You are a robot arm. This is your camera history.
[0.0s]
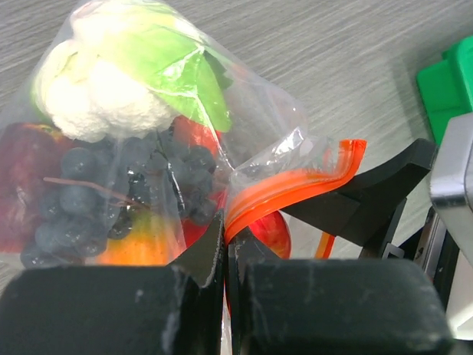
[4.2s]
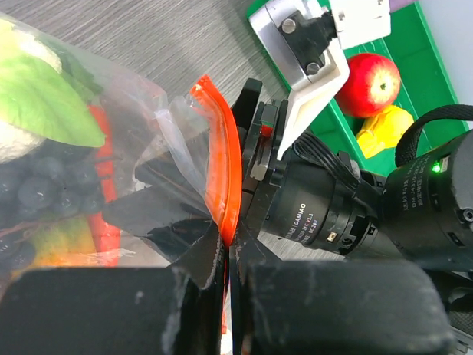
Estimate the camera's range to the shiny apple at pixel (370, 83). ~13.9 inches
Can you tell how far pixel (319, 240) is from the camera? ~7.0 inches
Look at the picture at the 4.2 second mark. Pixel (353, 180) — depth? ~6.8 inches
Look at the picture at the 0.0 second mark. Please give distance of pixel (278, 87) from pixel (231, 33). ~2.7 inches
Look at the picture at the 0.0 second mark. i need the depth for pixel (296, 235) ~12.1 inches
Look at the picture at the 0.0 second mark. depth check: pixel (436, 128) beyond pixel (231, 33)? yep
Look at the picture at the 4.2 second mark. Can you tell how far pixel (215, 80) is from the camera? ~13.1 inches
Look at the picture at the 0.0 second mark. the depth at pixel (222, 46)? ~11.2 inches
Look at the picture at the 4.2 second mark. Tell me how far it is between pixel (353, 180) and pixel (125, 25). ~10.2 inches
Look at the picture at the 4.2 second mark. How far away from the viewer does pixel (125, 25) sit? ~11.4 inches
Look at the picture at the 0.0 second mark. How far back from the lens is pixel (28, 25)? ~9.4 inches
